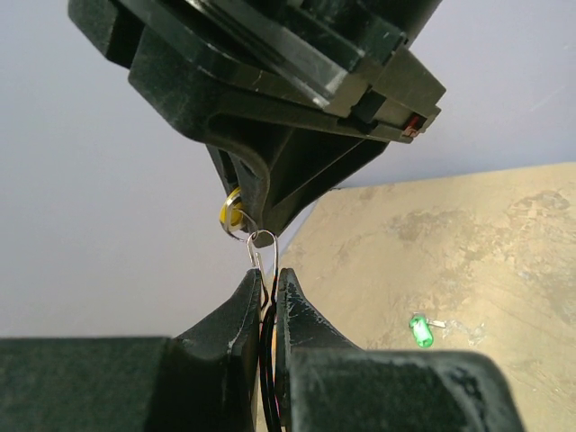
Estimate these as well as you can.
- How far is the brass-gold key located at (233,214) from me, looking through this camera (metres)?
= 0.147
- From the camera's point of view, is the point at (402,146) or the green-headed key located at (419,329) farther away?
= point at (402,146)
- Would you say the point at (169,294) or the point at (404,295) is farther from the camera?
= point at (169,294)
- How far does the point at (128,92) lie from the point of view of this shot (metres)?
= 0.635
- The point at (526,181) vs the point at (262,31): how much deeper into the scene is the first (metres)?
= 0.544
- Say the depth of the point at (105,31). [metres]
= 0.073
